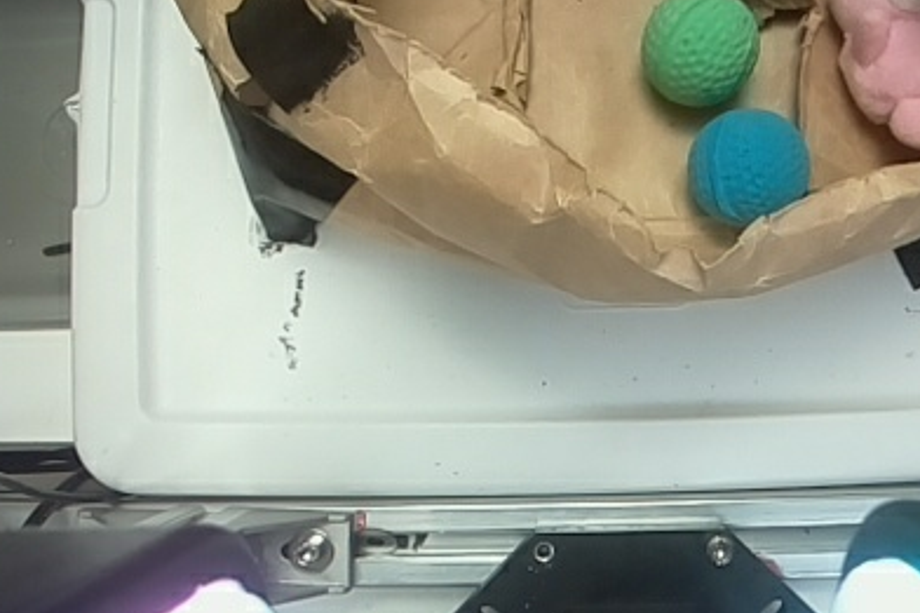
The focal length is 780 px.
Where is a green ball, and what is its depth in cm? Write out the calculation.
Position in the image: (702, 45)
Opposite edges: (641, 48), (759, 48)
Apparent size = 759 - 641 = 118 px
Real size: about 3.9 cm
Depth = focal length * real size / apparent size = 780 * 3.9 / 118 = 25.8 cm
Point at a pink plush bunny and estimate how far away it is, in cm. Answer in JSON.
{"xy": [895, 24], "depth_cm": 25.6}
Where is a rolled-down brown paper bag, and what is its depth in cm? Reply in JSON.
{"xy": [496, 186], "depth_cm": 16.8}
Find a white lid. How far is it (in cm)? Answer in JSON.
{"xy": [590, 386], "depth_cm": 28.3}
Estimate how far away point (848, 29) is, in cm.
26.9
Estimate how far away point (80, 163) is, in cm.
28.7
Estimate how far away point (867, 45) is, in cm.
26.0
